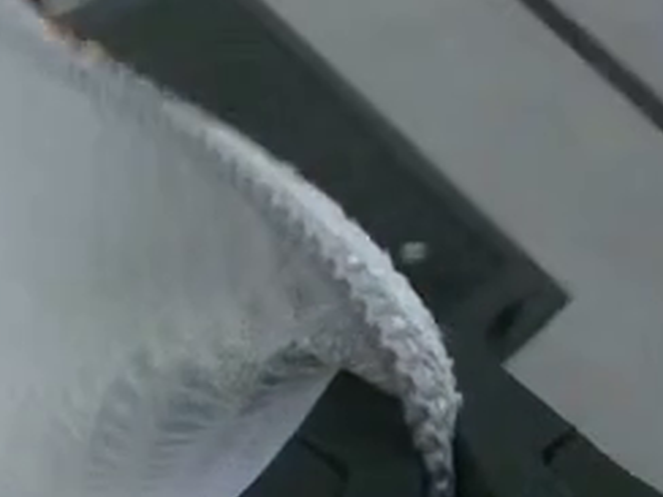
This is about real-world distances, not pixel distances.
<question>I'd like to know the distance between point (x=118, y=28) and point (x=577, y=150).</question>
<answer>around 1.12 m</answer>
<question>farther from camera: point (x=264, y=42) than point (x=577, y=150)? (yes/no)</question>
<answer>no</answer>
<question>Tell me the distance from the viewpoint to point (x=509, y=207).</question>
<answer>around 1.69 m</answer>
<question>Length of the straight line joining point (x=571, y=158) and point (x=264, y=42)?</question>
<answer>around 0.97 m</answer>
